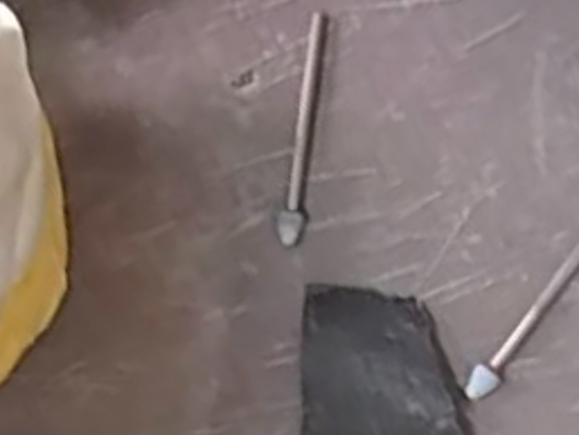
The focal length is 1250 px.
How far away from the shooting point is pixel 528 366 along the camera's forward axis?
21.3 cm

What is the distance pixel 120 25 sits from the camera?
23.8cm

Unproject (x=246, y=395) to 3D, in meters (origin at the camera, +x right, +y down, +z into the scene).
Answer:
(-0.007, 0.031, 0.224)

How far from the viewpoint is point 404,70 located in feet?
0.740

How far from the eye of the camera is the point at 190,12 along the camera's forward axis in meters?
0.236

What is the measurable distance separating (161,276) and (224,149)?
2.5cm

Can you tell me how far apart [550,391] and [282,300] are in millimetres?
49

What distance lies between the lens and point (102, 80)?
0.237 meters

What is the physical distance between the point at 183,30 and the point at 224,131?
0.021 m

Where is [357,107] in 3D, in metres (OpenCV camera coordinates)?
(0.012, -0.020, 0.226)

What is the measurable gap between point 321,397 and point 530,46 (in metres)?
0.072

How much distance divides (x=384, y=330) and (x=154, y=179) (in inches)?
1.97

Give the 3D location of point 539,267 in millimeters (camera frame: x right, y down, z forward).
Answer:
(43, 9, 215)

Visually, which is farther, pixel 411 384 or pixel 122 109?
pixel 122 109

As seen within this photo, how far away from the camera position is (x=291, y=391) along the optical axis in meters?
0.222

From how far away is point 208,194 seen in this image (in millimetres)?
230

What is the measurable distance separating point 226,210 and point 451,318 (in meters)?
0.045

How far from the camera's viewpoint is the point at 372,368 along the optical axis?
21.5cm

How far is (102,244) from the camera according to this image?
233 millimetres
